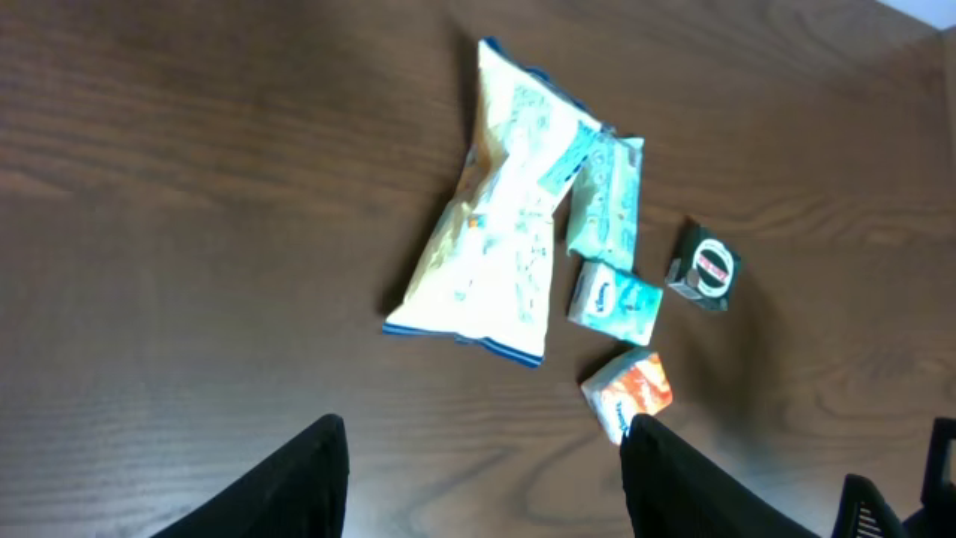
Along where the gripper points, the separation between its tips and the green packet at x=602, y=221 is 30.0 cm.
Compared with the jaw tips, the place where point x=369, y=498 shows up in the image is lower.
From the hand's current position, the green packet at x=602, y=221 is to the right.
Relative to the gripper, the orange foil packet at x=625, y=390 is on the right.
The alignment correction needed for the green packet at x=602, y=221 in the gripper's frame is 9.8 cm right and 6.6 cm down.
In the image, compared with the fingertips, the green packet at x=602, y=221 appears higher.
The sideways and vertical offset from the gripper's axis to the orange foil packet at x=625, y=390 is 11.7 cm right and 18.9 cm down.
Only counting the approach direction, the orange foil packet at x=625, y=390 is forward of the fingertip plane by 23.9 cm.
